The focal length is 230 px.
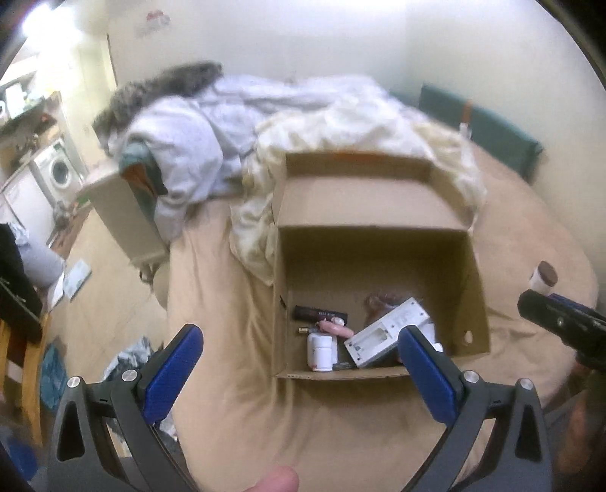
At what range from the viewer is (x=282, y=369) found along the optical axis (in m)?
0.270

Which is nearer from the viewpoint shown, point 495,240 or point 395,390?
point 395,390

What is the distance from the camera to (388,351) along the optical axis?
29.1cm

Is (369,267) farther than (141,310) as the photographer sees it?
No

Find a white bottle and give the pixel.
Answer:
(319, 349)

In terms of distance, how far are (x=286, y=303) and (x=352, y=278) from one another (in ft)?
0.362

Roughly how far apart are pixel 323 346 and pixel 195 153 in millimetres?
453

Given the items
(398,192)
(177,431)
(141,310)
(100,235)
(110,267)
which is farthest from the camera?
(100,235)

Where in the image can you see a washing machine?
(59, 170)

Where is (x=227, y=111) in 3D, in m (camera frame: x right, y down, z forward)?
(-0.252, -0.507, 0.666)

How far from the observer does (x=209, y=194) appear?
0.559m

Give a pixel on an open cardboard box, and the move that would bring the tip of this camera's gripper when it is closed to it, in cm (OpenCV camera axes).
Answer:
(375,260), offset (12.5, -2.9, 24.2)

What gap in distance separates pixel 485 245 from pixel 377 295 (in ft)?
1.120

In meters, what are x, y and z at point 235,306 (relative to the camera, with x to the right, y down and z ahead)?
(-0.108, 0.081, 0.370)

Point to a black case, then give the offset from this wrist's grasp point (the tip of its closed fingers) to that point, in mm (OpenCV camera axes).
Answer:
(319, 313), offset (29, 48, 206)

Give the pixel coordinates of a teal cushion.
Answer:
[477, 120]

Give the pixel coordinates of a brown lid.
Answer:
(544, 277)

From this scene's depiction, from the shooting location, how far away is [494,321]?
312 millimetres

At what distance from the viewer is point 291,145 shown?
450 millimetres

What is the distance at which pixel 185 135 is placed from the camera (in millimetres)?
416

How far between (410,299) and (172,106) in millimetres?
662

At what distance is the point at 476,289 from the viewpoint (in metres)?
0.256

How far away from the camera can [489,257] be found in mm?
402
